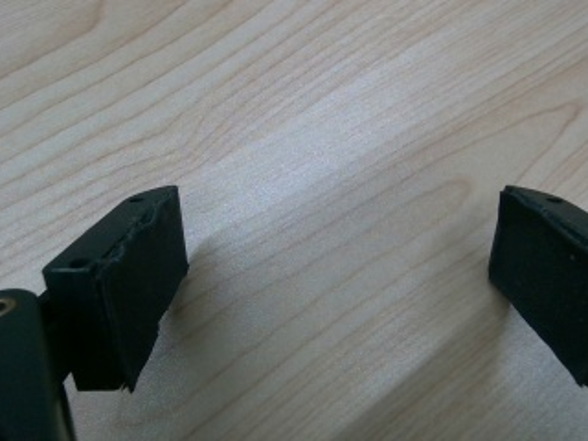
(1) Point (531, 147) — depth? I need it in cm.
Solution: 11.4 cm
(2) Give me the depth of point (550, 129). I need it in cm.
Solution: 11.6 cm
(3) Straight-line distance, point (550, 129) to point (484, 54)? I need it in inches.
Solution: 1.3 in
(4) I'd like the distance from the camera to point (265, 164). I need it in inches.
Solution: 4.5 in
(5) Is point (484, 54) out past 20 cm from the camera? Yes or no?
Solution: No
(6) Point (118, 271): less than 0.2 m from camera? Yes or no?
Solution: Yes
